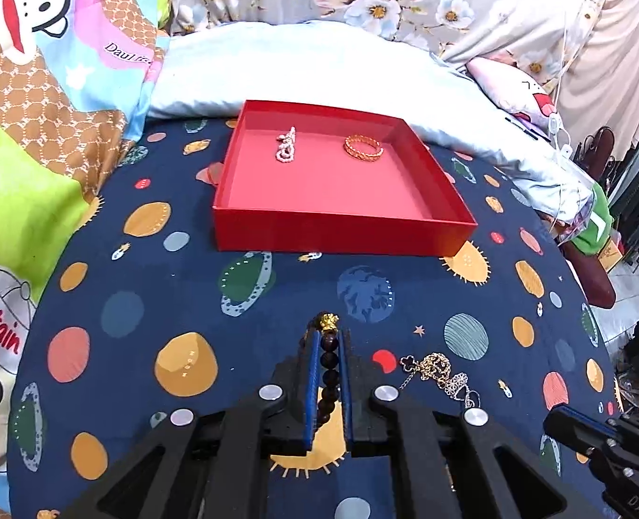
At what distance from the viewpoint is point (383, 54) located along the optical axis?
829 millimetres

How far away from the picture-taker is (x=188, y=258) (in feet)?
0.768

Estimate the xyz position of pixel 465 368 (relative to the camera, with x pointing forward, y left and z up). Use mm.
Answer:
(211, -123, -93)

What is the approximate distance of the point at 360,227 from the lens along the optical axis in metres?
0.239

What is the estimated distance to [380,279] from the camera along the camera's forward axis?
254 millimetres

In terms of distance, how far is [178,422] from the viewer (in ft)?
0.211

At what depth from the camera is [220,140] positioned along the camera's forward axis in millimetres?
363

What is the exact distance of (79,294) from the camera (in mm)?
188

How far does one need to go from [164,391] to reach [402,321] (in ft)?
0.629

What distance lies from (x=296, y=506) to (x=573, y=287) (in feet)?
1.470

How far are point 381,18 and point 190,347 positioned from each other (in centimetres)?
126.6

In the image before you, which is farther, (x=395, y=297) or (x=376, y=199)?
(x=376, y=199)

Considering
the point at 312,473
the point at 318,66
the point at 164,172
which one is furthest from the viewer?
the point at 318,66

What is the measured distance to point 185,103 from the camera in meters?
0.363

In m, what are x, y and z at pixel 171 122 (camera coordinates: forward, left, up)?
(0.389, 0.240, 0.221)

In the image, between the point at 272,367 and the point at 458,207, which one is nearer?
the point at 272,367

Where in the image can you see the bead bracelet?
(329, 369)

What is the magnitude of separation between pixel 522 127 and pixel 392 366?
38.45 inches
